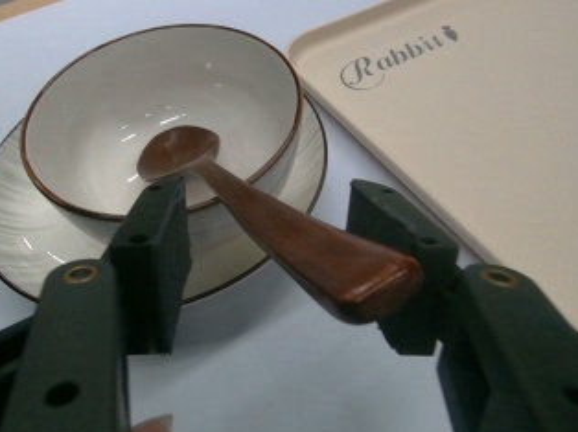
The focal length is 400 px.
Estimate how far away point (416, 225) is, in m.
0.086
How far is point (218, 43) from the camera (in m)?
0.191
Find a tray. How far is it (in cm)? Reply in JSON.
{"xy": [475, 87], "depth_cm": 25.3}
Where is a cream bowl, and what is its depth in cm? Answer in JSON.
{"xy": [184, 74], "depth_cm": 20.3}
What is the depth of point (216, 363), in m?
0.171
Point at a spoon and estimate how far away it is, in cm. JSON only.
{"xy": [361, 284], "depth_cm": 7.0}
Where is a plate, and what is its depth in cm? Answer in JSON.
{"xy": [30, 239], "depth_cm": 19.8}
